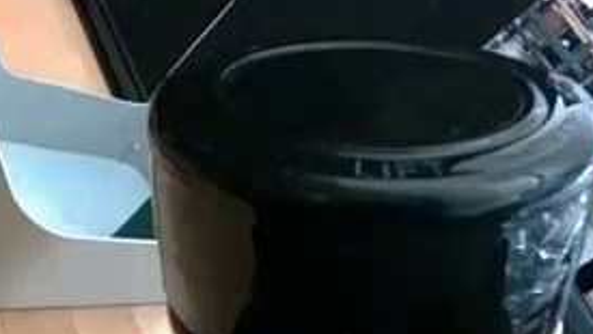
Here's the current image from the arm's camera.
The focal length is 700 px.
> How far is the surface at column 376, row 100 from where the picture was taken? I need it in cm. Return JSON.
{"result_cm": 6.9}
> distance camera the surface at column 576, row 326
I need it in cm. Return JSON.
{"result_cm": 227.3}
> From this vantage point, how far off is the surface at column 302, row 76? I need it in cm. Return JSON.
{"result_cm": 7.4}
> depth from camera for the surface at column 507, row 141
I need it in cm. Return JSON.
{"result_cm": 6.2}
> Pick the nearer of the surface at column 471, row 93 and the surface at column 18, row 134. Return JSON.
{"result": "surface at column 471, row 93"}
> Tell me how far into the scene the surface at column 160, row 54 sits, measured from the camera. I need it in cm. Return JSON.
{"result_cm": 163.3}
